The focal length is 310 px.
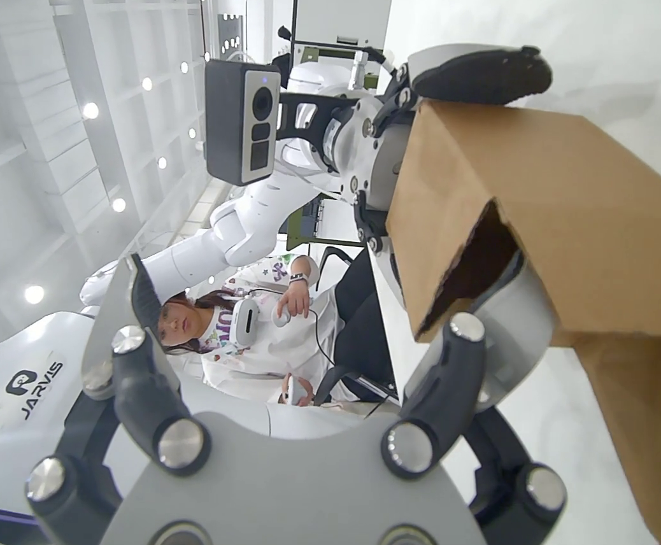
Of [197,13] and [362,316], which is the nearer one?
[362,316]

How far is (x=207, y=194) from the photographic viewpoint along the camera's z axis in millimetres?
5971

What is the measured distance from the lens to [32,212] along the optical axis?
3359 mm

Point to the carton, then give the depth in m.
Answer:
(578, 199), 0.092 m

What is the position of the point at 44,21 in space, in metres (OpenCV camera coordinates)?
(-3.428, -2.945, 2.763)

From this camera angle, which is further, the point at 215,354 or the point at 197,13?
the point at 197,13

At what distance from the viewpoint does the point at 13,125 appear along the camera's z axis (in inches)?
116.92

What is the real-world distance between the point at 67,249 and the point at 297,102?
16.610 ft

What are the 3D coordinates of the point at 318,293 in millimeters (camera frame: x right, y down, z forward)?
(-46, 66, 1137)

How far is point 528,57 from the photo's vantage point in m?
0.106

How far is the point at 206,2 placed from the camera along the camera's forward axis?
4740 millimetres

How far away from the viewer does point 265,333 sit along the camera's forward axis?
3.276 ft

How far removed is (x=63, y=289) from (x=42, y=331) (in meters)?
4.654

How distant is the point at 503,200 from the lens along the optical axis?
0.088 meters

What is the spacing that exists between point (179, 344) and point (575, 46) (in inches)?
42.83

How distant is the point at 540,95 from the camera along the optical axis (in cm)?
16.4

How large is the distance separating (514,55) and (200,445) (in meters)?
0.157

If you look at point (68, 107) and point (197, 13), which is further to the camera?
point (197, 13)
